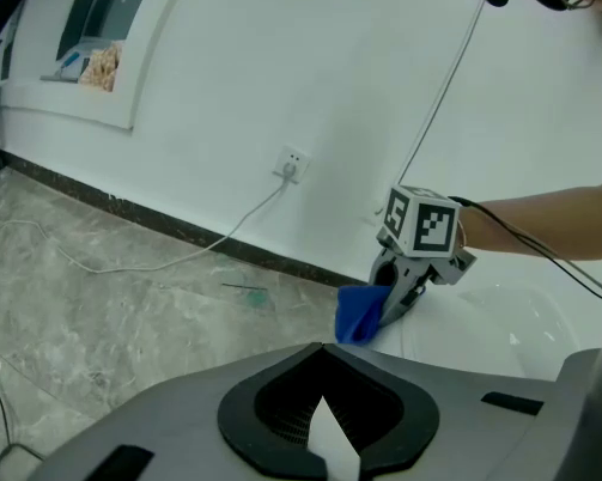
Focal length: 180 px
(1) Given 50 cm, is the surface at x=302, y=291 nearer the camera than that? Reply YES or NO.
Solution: NO
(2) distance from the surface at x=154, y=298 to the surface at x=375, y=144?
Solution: 786 mm
